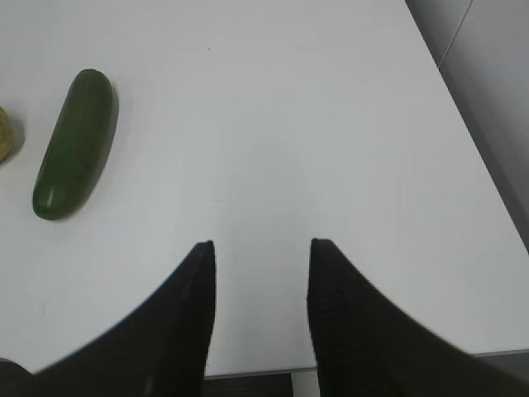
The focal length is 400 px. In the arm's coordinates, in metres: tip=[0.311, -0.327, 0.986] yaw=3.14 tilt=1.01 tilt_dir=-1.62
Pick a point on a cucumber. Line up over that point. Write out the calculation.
Cucumber: pixel (75, 143)
Where the gripper would land: (239, 377)
Error right in the image: about -0.154 m
Error up in the image: about 0.196 m
Image right, in the arm's axes = (cos(yaw), sin(yaw)) = (cos(3.14), sin(3.14)) = (-1.000, 0.002)
Image up, in the arm's axes = (-sin(yaw), cos(yaw)) = (-0.002, -1.000)
Move = error right * image right + error up * image up = -0.154 * (-1.000, 0.002) + 0.196 * (-0.002, -1.000) = (0.154, -0.196) m
Goal = tip + move = (0.311, -0.327) + (0.154, -0.196) = (0.465, -0.523) m
Distance to move = sqrt(0.154^2 + (-0.196)^2) = 0.249 m
Lined up before the move (within 0.02 m)? 0.249 >= 0.02, so no
